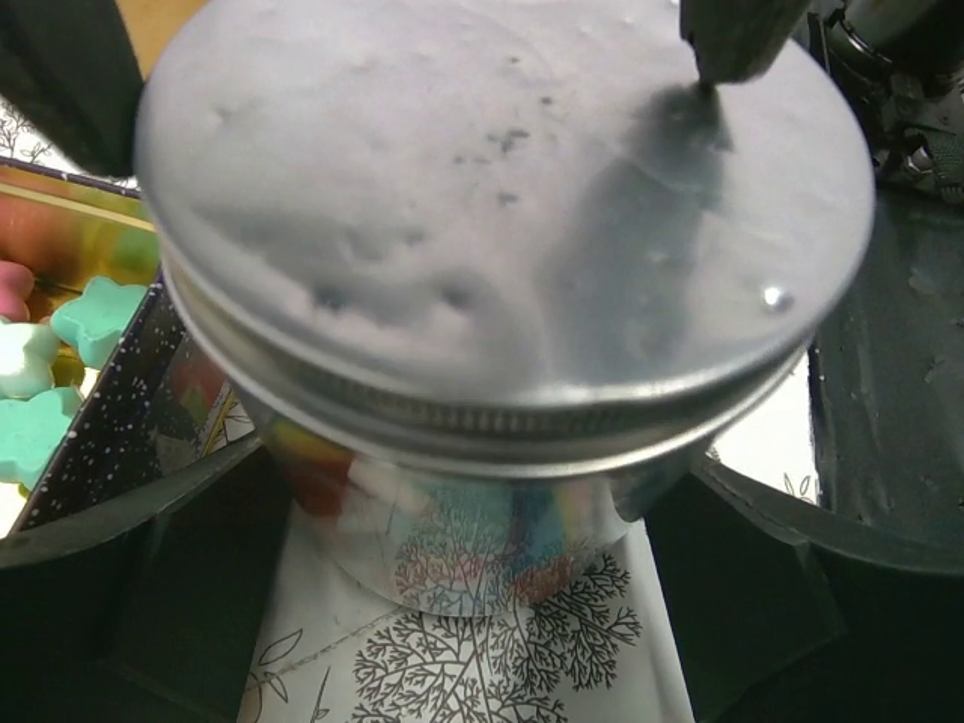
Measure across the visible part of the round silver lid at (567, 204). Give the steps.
Actual size: about 7.7 cm
Edge pixels: (149, 204), (871, 204)
Apparent size = 871 - 149 = 722 px
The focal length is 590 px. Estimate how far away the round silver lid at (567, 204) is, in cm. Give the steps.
Distance = focal length * actual size / apparent size = 590 * 7.7 / 722 = 6.3 cm
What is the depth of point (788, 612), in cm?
7.6
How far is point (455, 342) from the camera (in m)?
0.055
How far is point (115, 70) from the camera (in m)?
0.063
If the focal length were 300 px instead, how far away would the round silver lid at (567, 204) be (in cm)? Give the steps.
Distance = focal length * actual size / apparent size = 300 * 7.7 / 722 = 3.2 cm
